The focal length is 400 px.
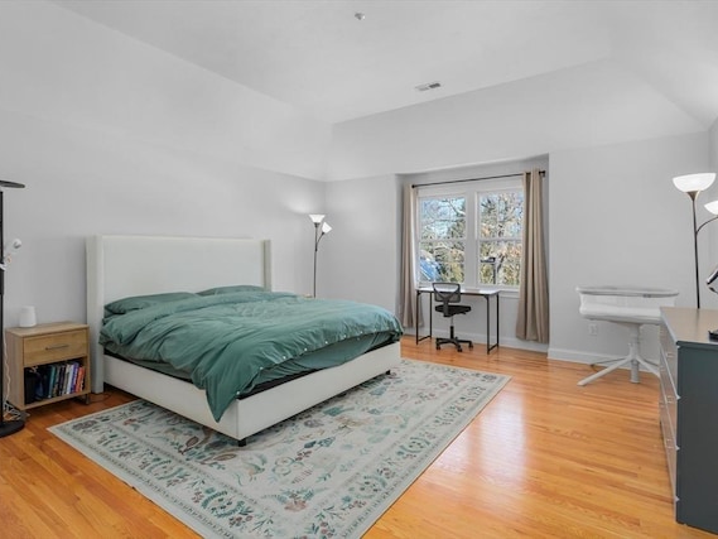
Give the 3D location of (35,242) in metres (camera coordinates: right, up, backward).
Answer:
(-2.72, 0.22, -3.33)

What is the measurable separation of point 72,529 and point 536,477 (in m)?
2.30

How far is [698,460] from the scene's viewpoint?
1.71m

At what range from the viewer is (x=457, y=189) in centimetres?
565

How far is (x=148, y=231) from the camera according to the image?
165 inches

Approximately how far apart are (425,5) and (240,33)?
4.54 ft

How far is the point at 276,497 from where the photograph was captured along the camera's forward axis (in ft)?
6.61

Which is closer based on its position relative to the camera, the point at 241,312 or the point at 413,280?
the point at 241,312

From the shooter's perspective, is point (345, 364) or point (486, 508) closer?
point (486, 508)

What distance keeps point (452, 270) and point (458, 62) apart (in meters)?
3.01

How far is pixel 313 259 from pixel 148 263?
2.77m

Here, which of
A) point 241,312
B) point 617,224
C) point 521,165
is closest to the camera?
point 241,312

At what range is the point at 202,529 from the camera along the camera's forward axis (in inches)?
70.2

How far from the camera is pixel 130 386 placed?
3239 mm

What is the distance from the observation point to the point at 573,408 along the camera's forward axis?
3.18m

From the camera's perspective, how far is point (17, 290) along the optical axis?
3.24 metres

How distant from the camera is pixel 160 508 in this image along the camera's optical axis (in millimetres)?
1935

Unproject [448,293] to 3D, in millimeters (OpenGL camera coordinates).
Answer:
(1109, -297, -4966)

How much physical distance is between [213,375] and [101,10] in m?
2.59

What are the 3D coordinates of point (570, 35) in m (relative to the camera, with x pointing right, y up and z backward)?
(1.62, 1.79, -3.08)

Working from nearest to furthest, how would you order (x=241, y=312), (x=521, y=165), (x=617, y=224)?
(x=241, y=312), (x=617, y=224), (x=521, y=165)

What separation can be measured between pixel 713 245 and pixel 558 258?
4.36 ft

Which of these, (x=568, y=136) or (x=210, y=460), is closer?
(x=210, y=460)
